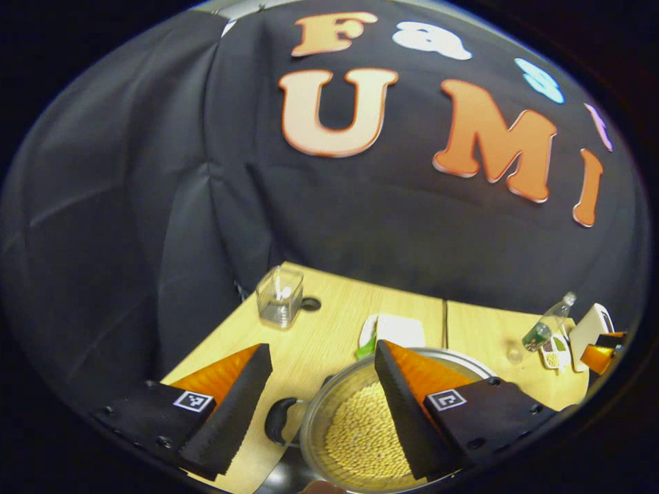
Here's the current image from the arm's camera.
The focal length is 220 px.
What's the distance from my viewpoint to pixel (365, 210)?
[1] 48.8in [2] 6.3in [3] 12.5in [4] 24.7in
4
Give me the depth of pixel (459, 318).
[1] 5.3in [2] 17.9in [3] 9.7in [4] 33.1in
2
Work out how far pixel (365, 210) is from pixel (264, 167).
[1] 44.7in [2] 14.8in [3] 8.6in [4] 25.8in
2
